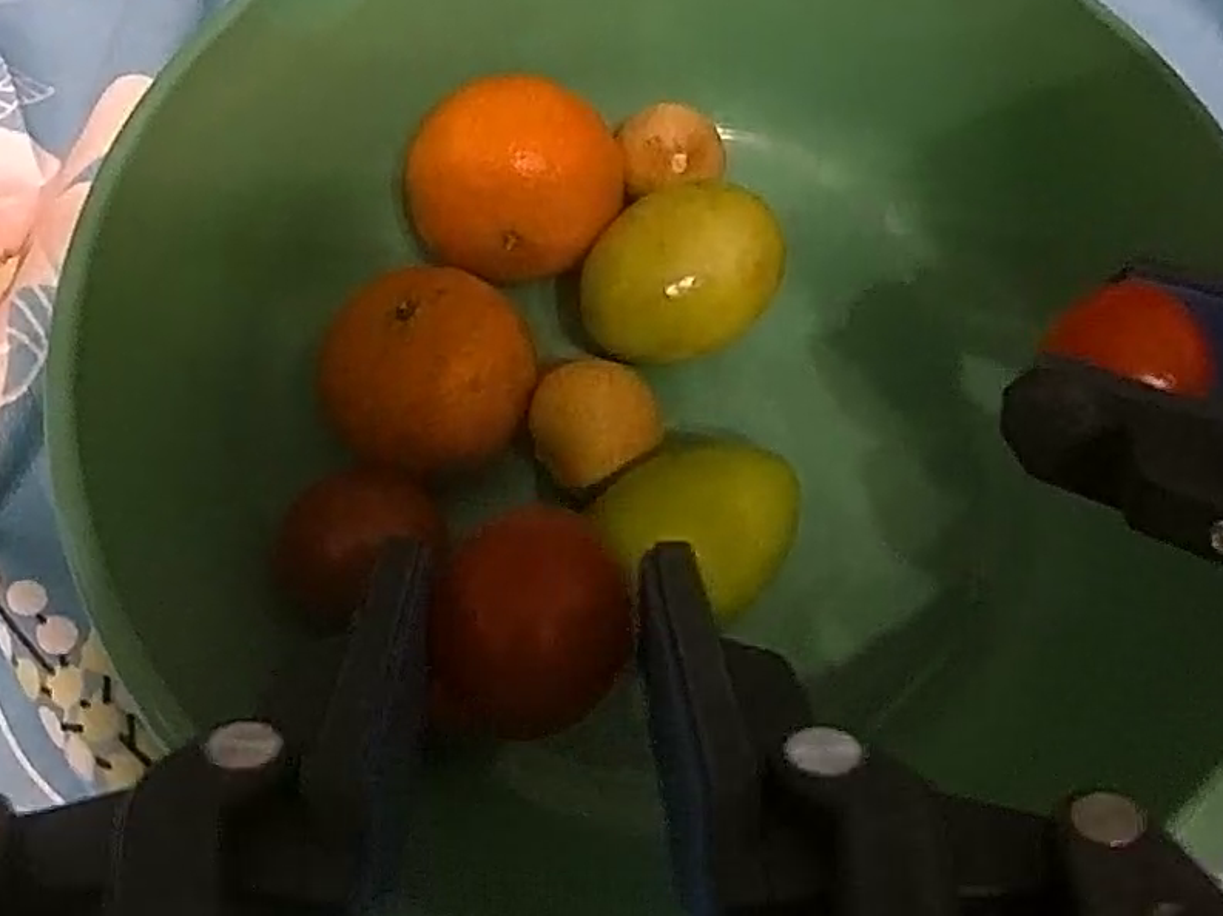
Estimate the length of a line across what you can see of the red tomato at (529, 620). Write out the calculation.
True span ≈ 2.9 cm
Endpoints: (524, 506), (536, 739)
Span in the image = √((536 - 524)² + (739 - 506)²) = 233 px
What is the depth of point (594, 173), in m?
0.195
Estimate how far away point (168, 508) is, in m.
0.134
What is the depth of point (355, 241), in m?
0.199
